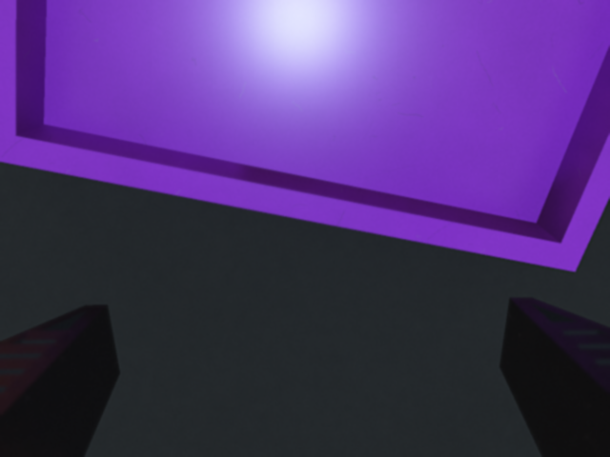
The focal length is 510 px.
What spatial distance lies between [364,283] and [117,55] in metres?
0.086

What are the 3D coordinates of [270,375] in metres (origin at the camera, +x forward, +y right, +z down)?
(0.156, -0.011, 0.045)

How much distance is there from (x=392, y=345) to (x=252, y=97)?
0.083 m

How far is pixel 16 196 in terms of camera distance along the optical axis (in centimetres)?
13.2

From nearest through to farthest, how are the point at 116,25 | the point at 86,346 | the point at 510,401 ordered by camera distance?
1. the point at 86,346
2. the point at 116,25
3. the point at 510,401

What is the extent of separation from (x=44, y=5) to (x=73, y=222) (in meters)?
0.053

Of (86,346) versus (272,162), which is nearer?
(86,346)

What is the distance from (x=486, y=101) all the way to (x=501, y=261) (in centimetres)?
4.6

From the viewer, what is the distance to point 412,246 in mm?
140

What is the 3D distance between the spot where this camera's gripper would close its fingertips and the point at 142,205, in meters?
0.061

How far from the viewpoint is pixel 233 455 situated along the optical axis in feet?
0.549

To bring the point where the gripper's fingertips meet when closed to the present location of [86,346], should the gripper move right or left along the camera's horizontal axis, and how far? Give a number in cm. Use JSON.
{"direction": "left", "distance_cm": 3.9}

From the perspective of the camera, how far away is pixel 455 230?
0.121 metres

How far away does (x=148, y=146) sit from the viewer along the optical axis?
0.124 m

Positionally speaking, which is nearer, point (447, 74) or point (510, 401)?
point (447, 74)

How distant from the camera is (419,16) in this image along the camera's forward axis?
0.378 feet

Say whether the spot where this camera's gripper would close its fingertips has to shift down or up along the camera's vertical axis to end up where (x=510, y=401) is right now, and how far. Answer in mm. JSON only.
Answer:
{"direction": "down", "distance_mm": 33}

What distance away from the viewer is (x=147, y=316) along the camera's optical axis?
5.77 inches

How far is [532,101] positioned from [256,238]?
0.077 meters

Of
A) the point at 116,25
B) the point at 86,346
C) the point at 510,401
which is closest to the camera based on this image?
the point at 86,346

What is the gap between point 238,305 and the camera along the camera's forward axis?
0.479 feet

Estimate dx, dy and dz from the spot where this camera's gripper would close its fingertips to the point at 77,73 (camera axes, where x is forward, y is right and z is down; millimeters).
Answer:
(18, -53, -57)

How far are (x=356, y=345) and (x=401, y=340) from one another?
0.013m

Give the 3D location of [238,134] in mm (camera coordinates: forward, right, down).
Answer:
(124, -16, -23)

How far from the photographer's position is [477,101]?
0.403 feet

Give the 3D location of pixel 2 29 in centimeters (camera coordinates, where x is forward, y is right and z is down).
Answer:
(10.2, -6.0, -4.0)
